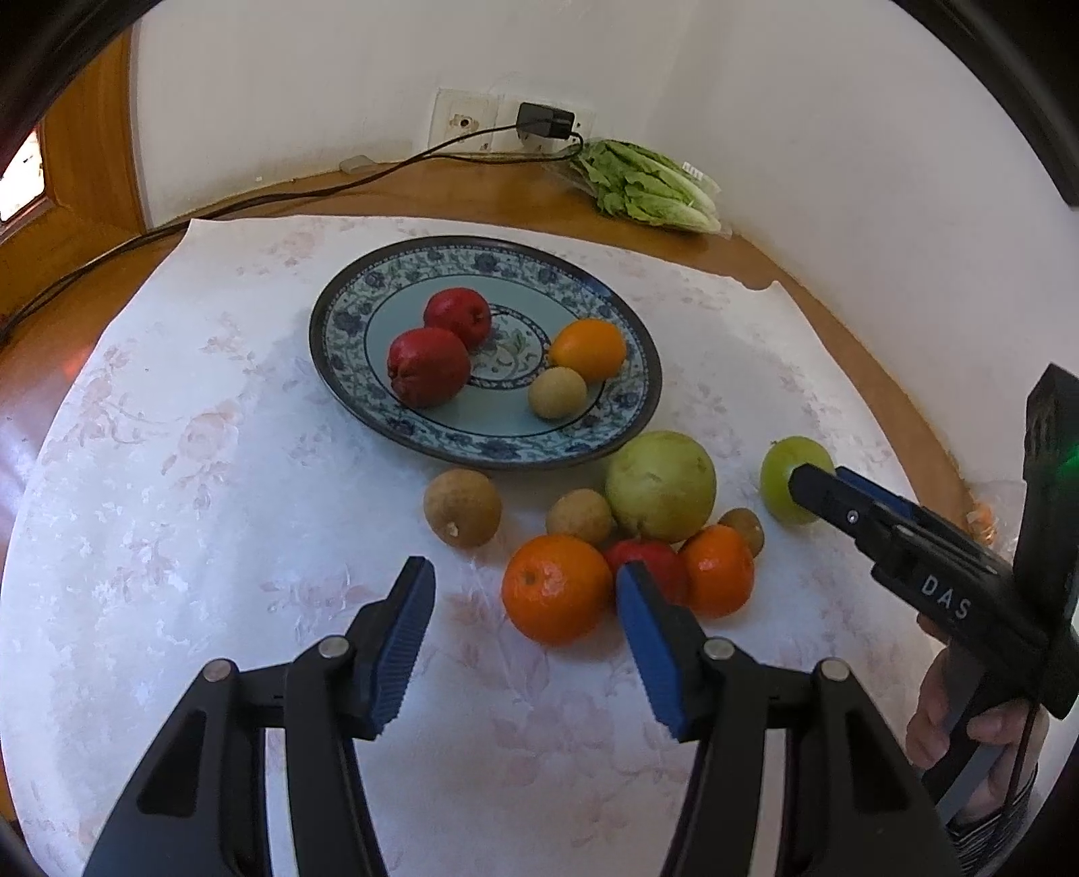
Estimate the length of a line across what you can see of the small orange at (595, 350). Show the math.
Real span ≈ 3.3 cm
Opposite edges: (559, 332), (622, 364)
Span in pixels = √((622 - 559)² + (364 - 332)²) = 71 px
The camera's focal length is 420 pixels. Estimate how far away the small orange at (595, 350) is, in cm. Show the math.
Depth = focal length × real span / span in pixels = 420 × 3.3 / 71 = 19.5 cm
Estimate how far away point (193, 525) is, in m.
0.120
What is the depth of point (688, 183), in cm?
38.0
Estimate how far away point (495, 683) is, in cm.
12.1
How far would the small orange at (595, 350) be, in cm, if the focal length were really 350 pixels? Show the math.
Depth = focal length × real span / span in pixels = 350 × 3.3 / 71 = 16.3 cm
